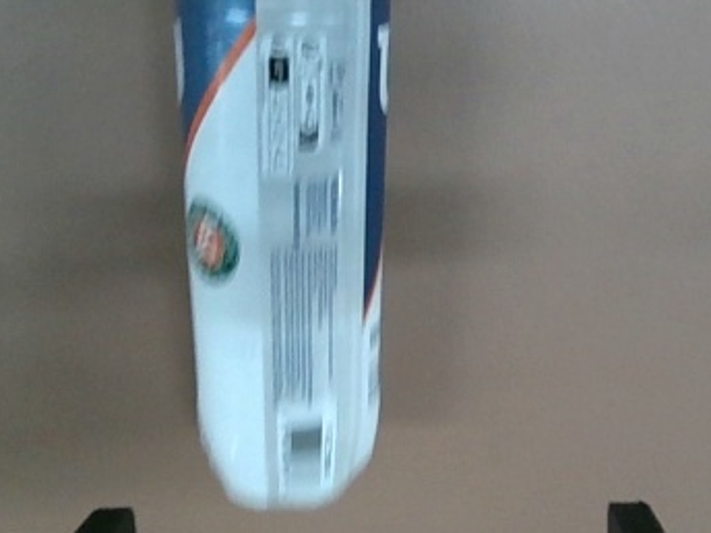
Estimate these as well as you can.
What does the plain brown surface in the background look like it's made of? Cardboard or a similar brown board
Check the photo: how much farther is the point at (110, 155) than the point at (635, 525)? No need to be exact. 20 centimeters.
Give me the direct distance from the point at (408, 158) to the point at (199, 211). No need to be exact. 10 centimeters.
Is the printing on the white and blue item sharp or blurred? Blurred
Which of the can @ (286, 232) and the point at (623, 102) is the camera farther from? The point at (623, 102).
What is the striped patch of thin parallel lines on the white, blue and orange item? A barcode
